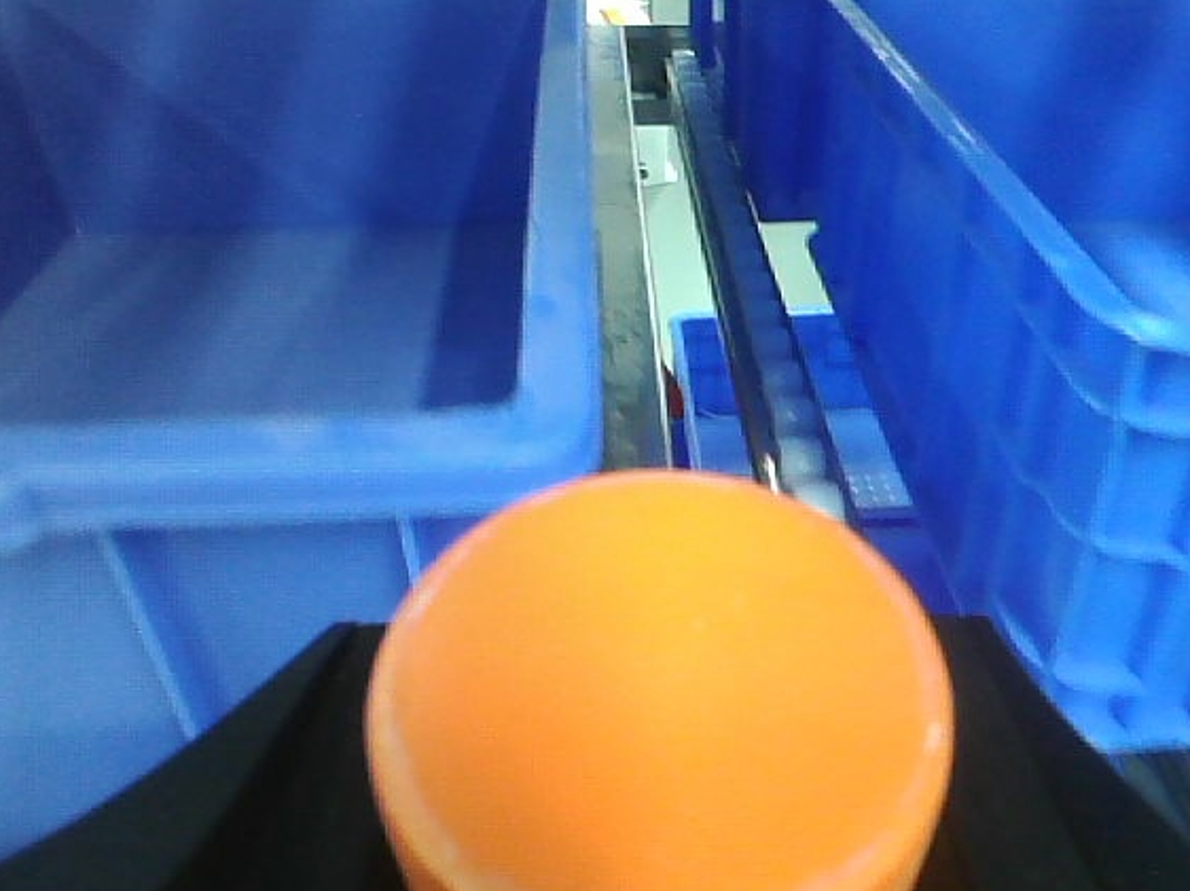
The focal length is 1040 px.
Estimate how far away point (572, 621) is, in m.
0.086
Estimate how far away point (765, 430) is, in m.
0.508
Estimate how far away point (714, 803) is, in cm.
7.4
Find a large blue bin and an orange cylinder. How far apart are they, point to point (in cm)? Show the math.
Large blue bin: at (1167, 257), depth ~ 64.5 cm
Orange cylinder: at (659, 720), depth ~ 7.8 cm
Difference in the image plane ~ 33.9 cm
Depth difference = 64.5 - 7.8 = 56.7 cm
Distance = sqrt(difference in the image plane**2 + depth difference**2) = sqrt(33.9**2 + 56.7**2) = 66.1 cm
